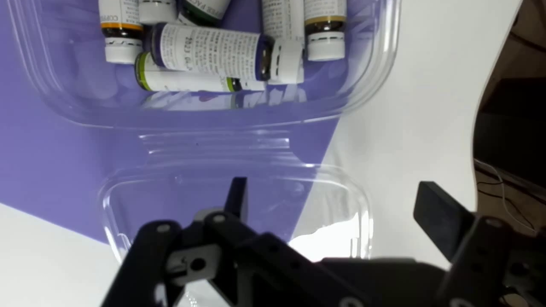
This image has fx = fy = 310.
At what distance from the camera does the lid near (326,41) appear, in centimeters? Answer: 17.8
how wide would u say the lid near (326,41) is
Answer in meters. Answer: 0.022
